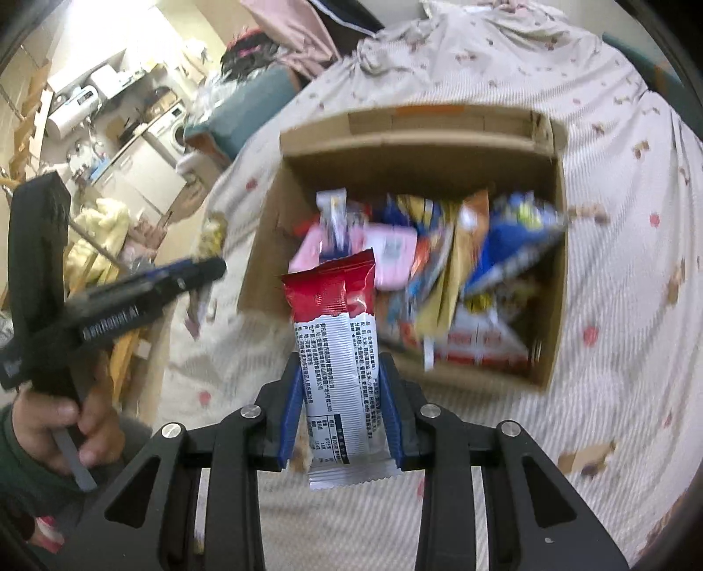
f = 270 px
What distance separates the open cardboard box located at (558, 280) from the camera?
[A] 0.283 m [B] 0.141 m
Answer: [B] 0.141 m
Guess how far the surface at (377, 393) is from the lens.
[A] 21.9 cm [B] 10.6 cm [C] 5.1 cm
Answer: [B] 10.6 cm
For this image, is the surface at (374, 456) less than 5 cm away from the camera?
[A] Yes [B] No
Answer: [B] No
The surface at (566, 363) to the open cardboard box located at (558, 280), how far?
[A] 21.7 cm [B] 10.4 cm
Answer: [B] 10.4 cm
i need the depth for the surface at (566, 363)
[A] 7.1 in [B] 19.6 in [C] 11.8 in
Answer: [A] 7.1 in
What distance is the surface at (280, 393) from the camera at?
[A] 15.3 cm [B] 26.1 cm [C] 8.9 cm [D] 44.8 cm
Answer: [C] 8.9 cm
